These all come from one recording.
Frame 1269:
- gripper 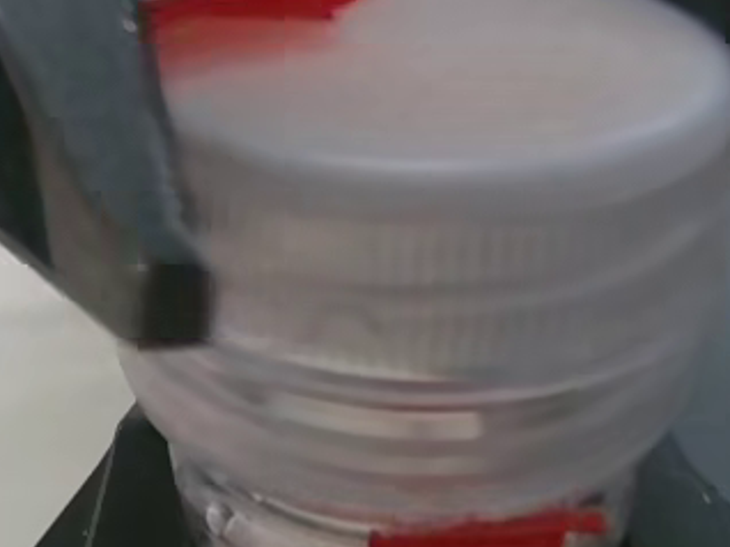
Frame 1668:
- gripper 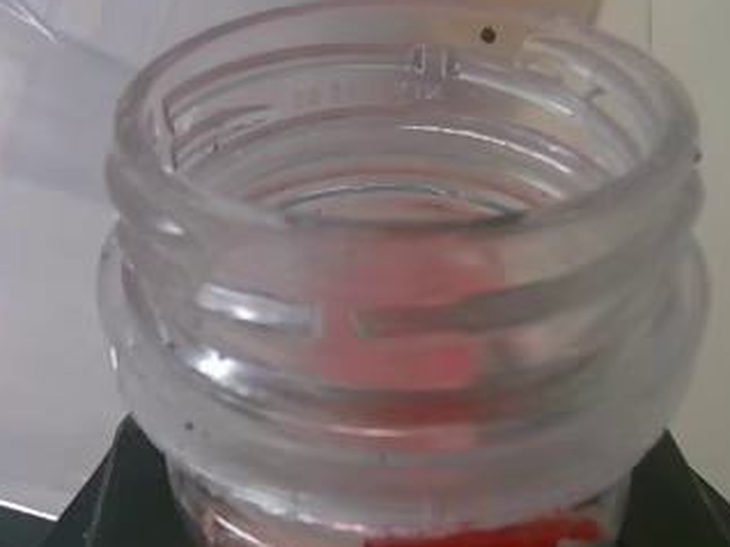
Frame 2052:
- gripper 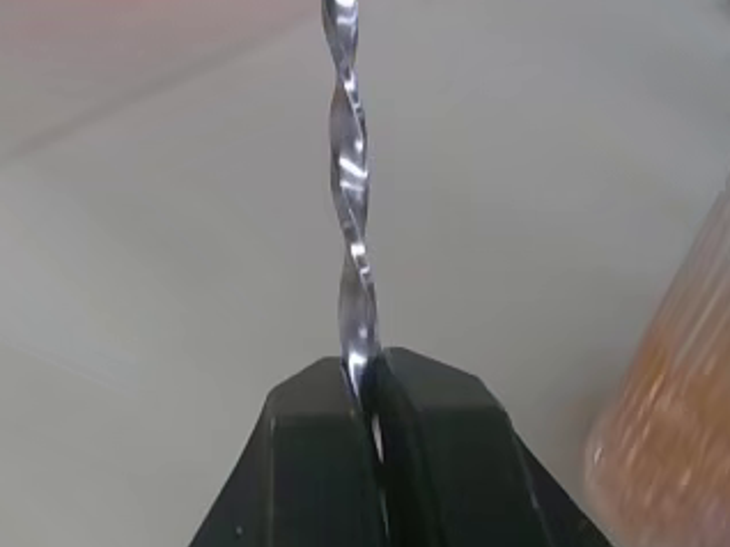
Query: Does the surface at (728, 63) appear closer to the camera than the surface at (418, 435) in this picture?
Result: no
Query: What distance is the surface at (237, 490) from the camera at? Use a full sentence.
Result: The camera depth at the surface at (237, 490) is 7.1 cm.
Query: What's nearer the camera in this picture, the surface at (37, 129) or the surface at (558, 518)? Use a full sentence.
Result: From the camera's viewpoint, the closer of the surface at (37, 129) and the surface at (558, 518) is the surface at (558, 518).
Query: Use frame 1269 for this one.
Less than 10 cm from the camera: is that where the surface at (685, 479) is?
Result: yes
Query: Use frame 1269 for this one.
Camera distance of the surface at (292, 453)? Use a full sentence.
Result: The surface at (292, 453) has a depth from the camera of 5.3 cm.
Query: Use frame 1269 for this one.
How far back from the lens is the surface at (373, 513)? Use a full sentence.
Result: The z-distance from the camera to the surface at (373, 513) is 5.4 cm.
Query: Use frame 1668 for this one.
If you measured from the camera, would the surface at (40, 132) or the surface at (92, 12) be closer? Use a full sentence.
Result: Out of the surface at (40, 132) and the surface at (92, 12), closest to the camera is the surface at (40, 132).
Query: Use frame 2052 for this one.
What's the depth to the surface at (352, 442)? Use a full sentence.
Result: From where the picture was taken, the surface at (352, 442) is about 7.3 cm away.
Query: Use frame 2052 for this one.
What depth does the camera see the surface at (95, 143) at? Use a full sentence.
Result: The surface at (95, 143) lies at roughly 32.4 cm from the camera.
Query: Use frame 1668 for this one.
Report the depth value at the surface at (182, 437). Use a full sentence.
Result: The camera sees the surface at (182, 437) at a depth of 6.2 cm.
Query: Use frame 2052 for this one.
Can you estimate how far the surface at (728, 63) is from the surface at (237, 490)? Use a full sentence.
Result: Taking depth into account, the surface at (237, 490) and the surface at (728, 63) are 40.8 cm apart.
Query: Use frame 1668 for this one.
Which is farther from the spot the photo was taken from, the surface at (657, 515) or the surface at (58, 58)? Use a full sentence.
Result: Ranking the surface at (657, 515) and the surface at (58, 58) by depth, the farther comes out as the surface at (58, 58).
